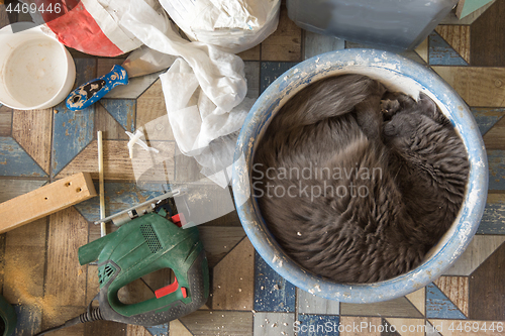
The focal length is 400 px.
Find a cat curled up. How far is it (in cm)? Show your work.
Pixel: (360, 178)
Opposite edges: (253, 174), (465, 182)
Apparent span = sqrt((465 - 253)^2 + (182 - 174)^2) = 212 px
Real span ≈ 34.1 cm
Depth = focal length * real span / apparent span = 400 * 34.1 / 212 = 64.3 cm
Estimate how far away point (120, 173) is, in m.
0.82
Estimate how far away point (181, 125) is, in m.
0.77
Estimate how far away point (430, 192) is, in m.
0.65
